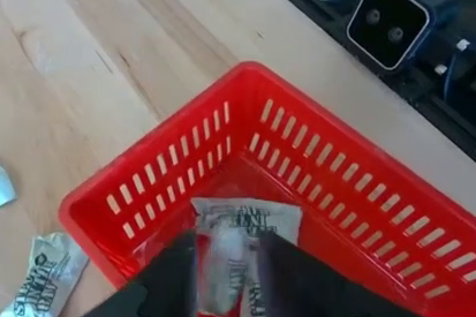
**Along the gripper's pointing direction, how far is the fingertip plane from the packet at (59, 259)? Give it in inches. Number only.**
2.4

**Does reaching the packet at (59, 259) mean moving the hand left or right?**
left

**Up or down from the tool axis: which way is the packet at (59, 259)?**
down

